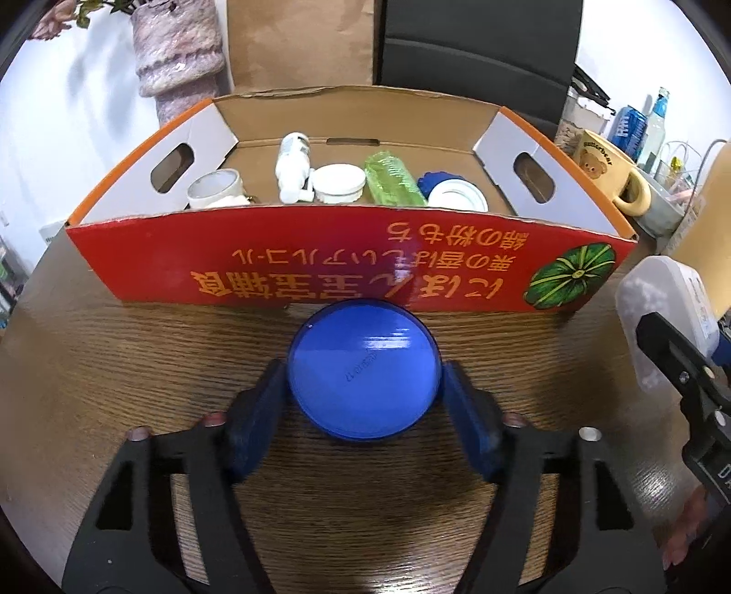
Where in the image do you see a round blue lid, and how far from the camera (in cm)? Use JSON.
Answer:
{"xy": [364, 373], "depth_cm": 11.2}

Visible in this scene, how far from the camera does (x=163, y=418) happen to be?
0.102 meters

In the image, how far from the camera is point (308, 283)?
125 millimetres

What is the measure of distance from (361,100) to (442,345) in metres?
0.250

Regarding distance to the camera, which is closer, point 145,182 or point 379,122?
point 145,182

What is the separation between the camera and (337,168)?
0.674 ft

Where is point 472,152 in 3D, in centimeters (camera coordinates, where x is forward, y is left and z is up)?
(28.4, -12.7, 16.0)

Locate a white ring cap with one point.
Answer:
[458, 195]

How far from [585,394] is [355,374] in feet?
0.447

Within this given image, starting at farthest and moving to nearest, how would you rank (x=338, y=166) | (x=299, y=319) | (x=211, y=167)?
(x=211, y=167) → (x=338, y=166) → (x=299, y=319)

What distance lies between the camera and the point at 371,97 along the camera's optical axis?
0.785 feet

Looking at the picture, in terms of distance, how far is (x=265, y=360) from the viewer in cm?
12.8

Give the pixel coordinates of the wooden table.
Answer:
(114, 366)

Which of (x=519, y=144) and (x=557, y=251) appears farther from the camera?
(x=519, y=144)

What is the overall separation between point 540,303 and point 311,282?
0.129m

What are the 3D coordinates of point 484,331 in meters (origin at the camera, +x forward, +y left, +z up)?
(0.143, -0.066, -0.023)

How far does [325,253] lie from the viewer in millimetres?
109

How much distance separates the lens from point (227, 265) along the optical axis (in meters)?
0.114

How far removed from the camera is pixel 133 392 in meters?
0.107

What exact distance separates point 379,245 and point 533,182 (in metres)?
0.176
